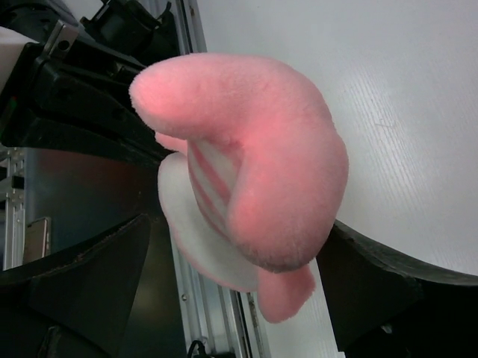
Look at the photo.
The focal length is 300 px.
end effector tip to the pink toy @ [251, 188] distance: 5.2 centimeters
